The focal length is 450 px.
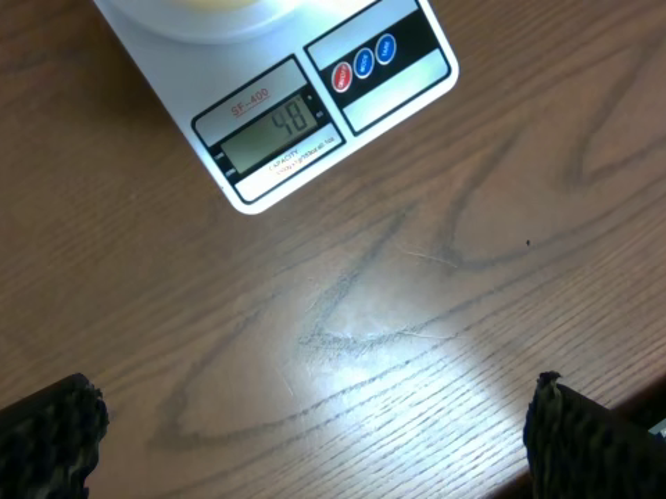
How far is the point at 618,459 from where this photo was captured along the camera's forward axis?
0.07m

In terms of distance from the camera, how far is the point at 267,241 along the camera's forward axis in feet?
0.89

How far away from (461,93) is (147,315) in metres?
0.23

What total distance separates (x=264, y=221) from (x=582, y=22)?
0.23m

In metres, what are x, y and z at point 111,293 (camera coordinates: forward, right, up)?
(0.264, -0.132, -0.026)

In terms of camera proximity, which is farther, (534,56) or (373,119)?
(534,56)

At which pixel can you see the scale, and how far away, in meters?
(317, 118), 0.249 meters

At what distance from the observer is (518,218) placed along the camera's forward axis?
28.7 cm

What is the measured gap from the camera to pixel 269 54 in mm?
238

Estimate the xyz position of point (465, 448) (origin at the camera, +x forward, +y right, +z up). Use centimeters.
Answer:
(29.9, 8.8, -13.2)

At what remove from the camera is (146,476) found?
27.9cm

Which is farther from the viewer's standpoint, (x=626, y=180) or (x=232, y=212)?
(x=626, y=180)

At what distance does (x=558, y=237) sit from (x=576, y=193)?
0.099ft

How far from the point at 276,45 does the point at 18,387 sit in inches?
9.91

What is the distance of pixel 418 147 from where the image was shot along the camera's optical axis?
10.83 inches

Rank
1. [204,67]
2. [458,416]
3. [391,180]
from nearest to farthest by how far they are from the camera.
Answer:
[204,67] → [391,180] → [458,416]

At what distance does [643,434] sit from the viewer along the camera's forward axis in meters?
0.07

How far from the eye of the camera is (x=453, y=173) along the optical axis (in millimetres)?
279
